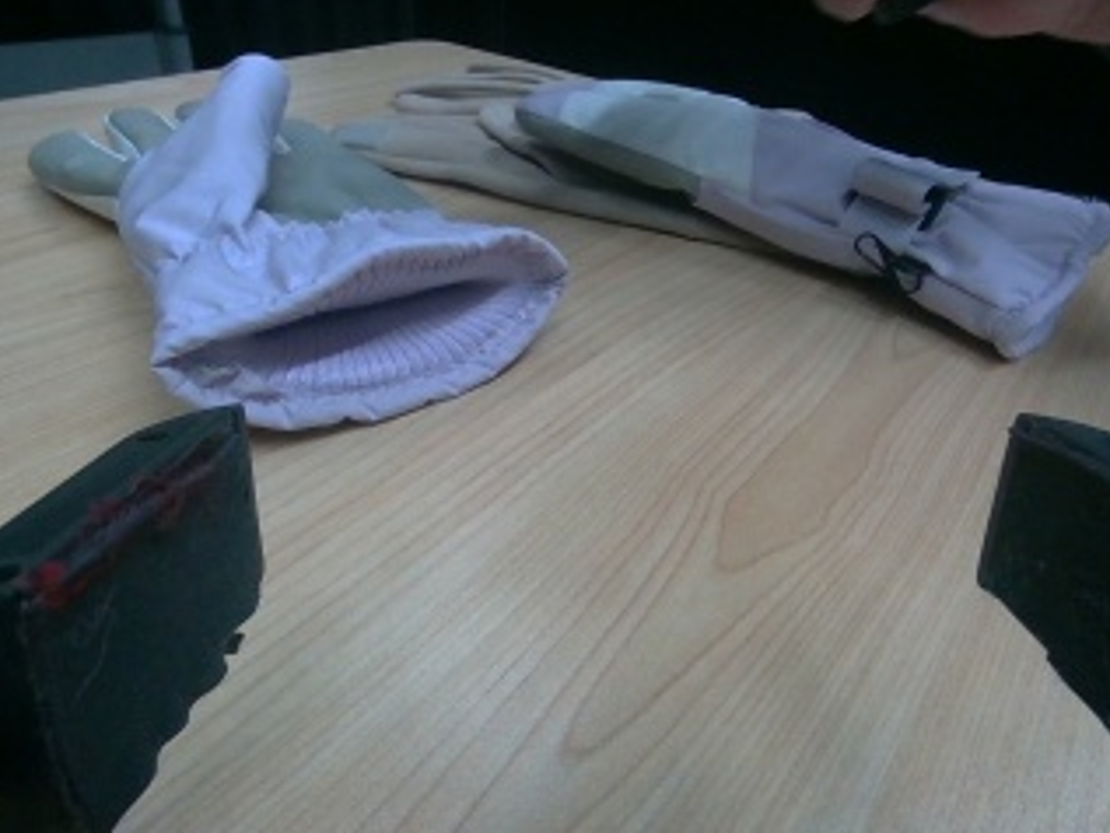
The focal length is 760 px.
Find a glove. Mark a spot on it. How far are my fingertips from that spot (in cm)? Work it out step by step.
Where the fingertips would meet: pixel (618, 457), depth ≈ 11.2 cm
Glove: pixel (978, 246), depth ≈ 26.4 cm
Forward = object depth - fingertip depth = 26.4 - 11.2 = 15.2 cm
Right of the fingertips ≈ 14.1 cm
Down from the fingertips ≈ -6.5 cm
Straight-line distance = √(forward² + right² + down²) = √(15.2² + 14.1² + (-6.5)²) = 21.7 cm
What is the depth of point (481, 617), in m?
0.158
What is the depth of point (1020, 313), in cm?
25.4
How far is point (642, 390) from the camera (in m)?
0.233
